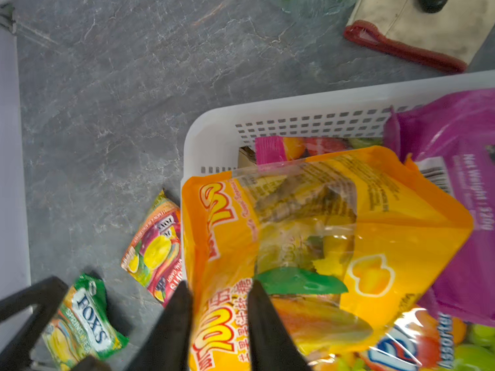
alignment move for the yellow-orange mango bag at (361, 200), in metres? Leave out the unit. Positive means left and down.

-0.08, -0.02

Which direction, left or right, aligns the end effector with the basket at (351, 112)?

right

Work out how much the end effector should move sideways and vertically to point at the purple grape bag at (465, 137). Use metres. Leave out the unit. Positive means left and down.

-0.15, -0.04

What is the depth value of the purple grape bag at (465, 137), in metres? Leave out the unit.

0.14

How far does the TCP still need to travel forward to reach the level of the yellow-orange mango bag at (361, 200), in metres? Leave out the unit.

0.04

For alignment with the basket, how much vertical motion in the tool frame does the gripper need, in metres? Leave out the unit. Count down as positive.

-0.05

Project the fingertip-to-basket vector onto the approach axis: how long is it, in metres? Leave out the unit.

0.12

